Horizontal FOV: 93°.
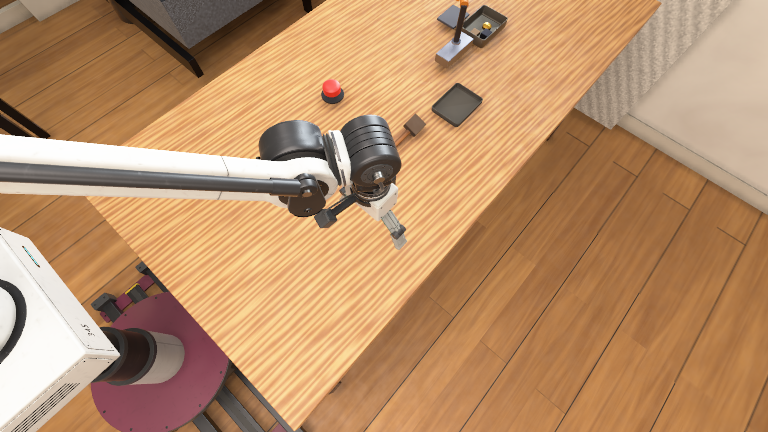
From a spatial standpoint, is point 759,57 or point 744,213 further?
point 744,213

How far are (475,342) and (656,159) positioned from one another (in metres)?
1.40

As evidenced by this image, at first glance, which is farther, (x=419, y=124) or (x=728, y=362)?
(x=728, y=362)

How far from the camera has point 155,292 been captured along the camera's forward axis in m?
1.62

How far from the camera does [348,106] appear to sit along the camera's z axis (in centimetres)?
108.2

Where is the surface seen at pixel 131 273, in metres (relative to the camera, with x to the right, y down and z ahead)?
(-1.151, 0.262, 1.655)

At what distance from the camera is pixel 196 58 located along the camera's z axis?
85.79 inches

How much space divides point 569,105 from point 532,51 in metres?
0.23

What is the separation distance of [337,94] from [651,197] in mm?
1699

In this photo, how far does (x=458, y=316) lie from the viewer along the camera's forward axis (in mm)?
1593

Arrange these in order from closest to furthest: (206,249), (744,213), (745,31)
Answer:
1. (206,249)
2. (745,31)
3. (744,213)

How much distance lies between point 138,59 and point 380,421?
2.39 meters

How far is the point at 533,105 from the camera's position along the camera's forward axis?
1091mm

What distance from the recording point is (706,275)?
167.8cm

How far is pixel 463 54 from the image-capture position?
117.0cm

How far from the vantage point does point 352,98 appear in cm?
109.4

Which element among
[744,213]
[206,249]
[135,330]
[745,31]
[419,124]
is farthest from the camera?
[744,213]

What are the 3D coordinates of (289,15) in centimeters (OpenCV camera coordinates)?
(-60.7, -128.8, 233.3)

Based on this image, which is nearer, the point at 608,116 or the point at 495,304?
the point at 495,304

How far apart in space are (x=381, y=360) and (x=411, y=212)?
84.3 centimetres

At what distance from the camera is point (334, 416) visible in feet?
4.71

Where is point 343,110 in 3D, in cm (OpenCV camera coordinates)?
(-12.0, -31.3, 107.6)

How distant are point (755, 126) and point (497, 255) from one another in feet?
4.06
